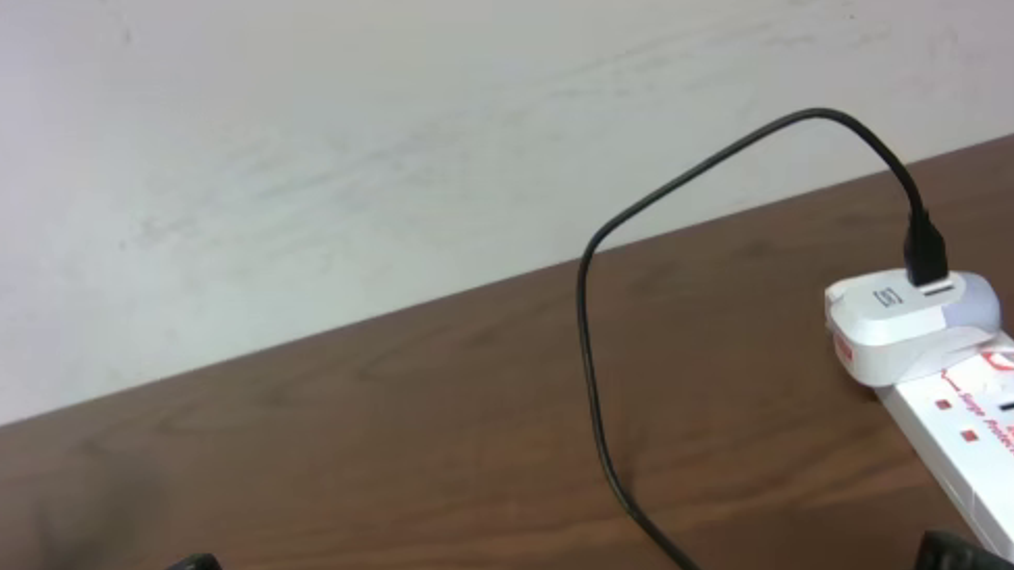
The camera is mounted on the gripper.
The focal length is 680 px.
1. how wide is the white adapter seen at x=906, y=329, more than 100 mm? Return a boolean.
false
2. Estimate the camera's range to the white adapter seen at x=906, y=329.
The camera is 30.1 cm from the white adapter seen at x=906, y=329.
